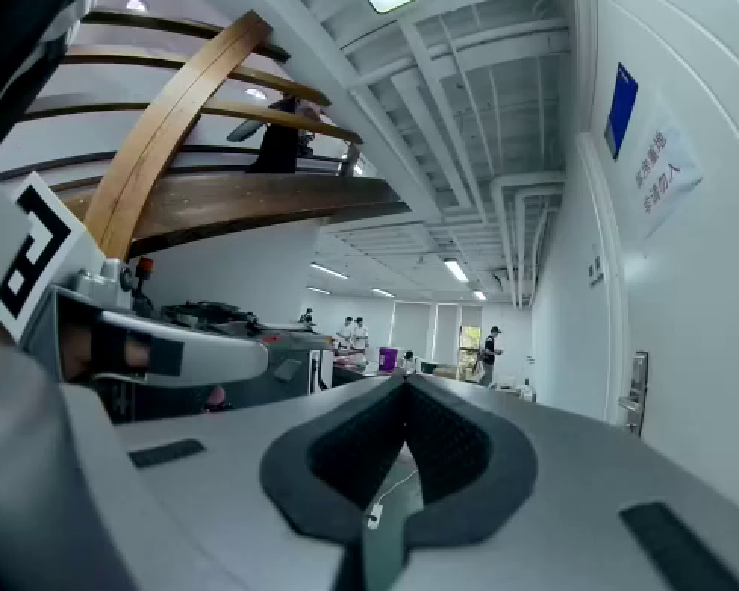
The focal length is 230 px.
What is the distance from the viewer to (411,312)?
4757mm

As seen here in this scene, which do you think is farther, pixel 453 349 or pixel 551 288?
pixel 453 349

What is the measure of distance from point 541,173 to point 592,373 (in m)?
1.204

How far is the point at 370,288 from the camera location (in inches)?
178.72

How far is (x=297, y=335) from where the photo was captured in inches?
48.48

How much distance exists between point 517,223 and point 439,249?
141.0 centimetres

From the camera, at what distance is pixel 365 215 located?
2.428m

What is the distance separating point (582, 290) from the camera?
2.928 feet

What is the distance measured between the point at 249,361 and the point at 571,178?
1.557 metres

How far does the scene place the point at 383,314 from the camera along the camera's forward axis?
473.0 cm

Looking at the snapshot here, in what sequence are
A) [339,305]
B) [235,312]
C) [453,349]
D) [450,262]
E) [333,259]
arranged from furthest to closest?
[339,305]
[453,349]
[333,259]
[450,262]
[235,312]

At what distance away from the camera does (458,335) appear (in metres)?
4.461

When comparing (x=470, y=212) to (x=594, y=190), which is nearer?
(x=594, y=190)

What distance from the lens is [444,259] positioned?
3107 millimetres

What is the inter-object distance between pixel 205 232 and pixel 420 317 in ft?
13.025

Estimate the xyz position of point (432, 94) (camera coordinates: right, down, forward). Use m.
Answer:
(0.269, -0.956, 0.818)

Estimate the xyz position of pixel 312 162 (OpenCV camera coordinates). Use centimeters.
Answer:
(-70.7, -151.4, 240.7)

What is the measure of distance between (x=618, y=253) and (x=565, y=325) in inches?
42.21

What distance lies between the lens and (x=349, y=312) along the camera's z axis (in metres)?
4.895

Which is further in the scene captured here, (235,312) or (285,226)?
(285,226)

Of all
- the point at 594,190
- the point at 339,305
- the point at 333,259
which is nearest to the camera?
the point at 594,190

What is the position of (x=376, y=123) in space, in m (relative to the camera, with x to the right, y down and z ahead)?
(0.008, -1.020, 1.146)

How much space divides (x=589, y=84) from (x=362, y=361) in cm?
209.9
